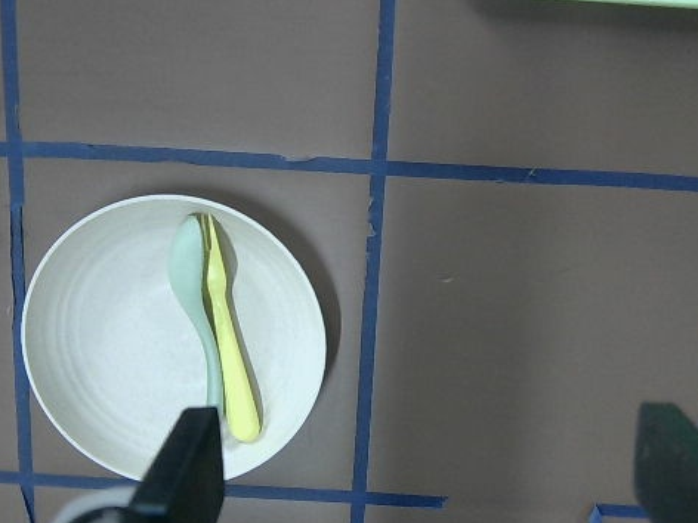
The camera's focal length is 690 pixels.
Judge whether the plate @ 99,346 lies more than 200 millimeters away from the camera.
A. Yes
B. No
A

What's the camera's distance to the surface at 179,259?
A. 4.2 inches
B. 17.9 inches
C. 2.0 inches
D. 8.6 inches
B

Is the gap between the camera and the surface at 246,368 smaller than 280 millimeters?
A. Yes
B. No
B

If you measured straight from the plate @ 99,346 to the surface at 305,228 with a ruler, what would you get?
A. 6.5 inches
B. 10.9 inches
A

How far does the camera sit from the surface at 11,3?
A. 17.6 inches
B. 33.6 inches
A

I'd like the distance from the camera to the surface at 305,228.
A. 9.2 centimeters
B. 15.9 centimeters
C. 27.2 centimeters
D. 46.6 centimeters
D

